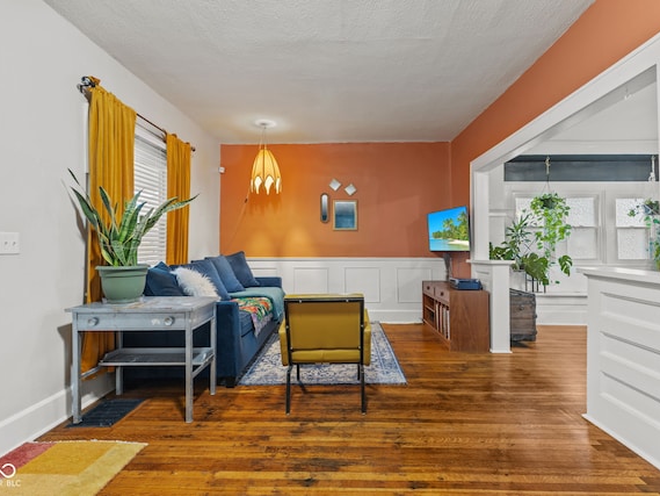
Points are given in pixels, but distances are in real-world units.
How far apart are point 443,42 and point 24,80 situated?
277 centimetres

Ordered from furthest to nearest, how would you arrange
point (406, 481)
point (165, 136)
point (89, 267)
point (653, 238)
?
1. point (653, 238)
2. point (165, 136)
3. point (89, 267)
4. point (406, 481)

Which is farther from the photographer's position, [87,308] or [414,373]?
[414,373]

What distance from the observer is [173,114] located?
158 inches

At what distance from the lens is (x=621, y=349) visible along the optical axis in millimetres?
1990

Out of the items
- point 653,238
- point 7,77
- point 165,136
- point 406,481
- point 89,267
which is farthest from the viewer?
point 653,238

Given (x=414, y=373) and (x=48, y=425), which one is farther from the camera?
(x=414, y=373)

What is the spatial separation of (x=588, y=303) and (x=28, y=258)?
354 centimetres

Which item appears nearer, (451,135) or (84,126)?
(84,126)

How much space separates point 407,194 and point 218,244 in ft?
9.83

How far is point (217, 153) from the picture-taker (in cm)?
537

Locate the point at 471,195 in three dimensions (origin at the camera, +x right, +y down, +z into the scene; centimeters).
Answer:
(177, -65, 435)

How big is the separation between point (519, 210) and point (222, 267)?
418 cm

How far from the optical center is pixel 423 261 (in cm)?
531

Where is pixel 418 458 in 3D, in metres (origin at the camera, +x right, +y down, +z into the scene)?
(0.47, 1.12, 1.88)

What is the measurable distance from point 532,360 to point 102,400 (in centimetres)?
379

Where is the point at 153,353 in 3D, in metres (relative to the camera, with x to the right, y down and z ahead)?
(-1.33, 0.80, 2.70)

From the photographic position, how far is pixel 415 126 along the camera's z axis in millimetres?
4582

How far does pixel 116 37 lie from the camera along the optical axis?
265 centimetres

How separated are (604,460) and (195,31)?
368cm

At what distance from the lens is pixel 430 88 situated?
3461 millimetres

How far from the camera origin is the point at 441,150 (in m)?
5.31

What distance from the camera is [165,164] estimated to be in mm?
3864
